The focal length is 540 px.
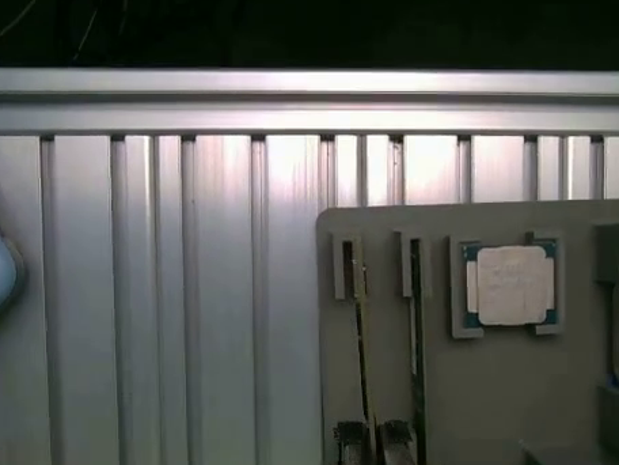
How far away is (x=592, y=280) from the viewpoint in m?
0.297

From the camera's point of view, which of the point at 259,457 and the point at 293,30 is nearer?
the point at 259,457

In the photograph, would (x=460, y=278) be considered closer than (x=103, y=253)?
Yes

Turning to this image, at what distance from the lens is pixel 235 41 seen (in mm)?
1143

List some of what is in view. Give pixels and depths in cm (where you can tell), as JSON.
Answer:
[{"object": "holder", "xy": [485, 388], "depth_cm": 29.6}, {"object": "square silver processor chip", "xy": [509, 284], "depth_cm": 28.5}, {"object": "ram", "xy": [363, 360]}]

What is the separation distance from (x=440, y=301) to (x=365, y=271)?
0.046m

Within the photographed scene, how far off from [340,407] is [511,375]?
3.96 inches

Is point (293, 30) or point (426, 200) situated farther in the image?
point (293, 30)

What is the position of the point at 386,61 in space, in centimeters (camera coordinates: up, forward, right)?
(35.1, 112.4, 16.0)

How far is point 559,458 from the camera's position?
276 millimetres

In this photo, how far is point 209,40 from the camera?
1149 mm

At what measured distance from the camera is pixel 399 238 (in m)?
0.302

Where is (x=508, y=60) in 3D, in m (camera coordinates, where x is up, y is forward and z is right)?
(0.361, 1.120, 0.419)

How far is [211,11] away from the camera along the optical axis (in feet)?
3.778

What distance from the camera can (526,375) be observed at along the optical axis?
0.969 feet

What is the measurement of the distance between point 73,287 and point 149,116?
108 mm

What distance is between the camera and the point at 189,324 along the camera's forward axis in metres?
0.313

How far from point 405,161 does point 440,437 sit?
0.161m
